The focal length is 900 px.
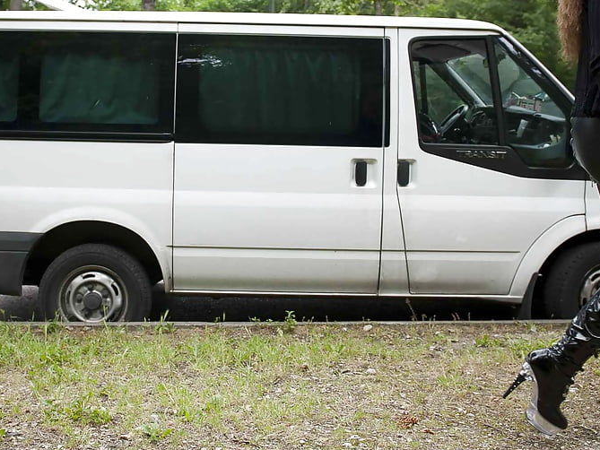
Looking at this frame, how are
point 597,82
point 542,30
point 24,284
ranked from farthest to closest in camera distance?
point 542,30 > point 24,284 > point 597,82

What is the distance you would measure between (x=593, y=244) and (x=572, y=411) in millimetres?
2010

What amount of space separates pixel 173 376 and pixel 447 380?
1.37 meters

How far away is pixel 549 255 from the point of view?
5701 millimetres

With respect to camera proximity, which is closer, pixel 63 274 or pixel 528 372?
pixel 528 372

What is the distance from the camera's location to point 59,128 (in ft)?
18.6

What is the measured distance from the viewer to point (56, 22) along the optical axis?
570cm

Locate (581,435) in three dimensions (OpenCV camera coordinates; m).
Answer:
(1.17, 0.87, 3.72)

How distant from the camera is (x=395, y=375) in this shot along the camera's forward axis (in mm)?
4591

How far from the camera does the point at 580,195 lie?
5.68 meters

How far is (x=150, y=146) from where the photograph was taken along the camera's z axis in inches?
222

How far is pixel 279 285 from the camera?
18.9 ft

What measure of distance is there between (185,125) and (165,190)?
42cm

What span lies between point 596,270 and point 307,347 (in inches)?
81.5

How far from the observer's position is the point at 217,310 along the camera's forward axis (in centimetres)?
690

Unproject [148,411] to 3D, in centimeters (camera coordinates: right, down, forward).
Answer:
(-68, 83, 403)

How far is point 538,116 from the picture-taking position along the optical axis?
567 cm

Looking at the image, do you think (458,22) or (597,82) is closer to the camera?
(597,82)

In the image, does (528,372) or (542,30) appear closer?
(528,372)

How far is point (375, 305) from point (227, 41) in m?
2.46

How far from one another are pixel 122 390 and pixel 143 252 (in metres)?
1.73

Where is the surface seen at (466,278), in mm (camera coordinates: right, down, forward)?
(1063, 340, 5715)

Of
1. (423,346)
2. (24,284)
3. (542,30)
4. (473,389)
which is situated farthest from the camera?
(542,30)
